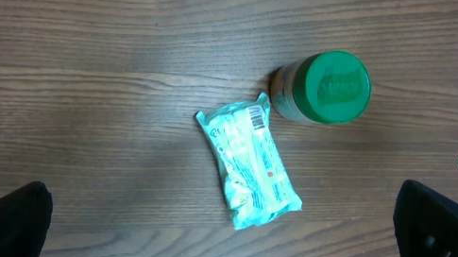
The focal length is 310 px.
Toward the barcode at 256,118, the teal packet at 261,195 needs a camera-frame move of 0.1 inches left, 3.0 inches up and 0.3 inches forward.
Sliding the green-lidded jar over to the teal packet would move it in the image in this vertical direction: down.
With the camera unmoved, the horizontal direction the green-lidded jar must move in to be centred is left.
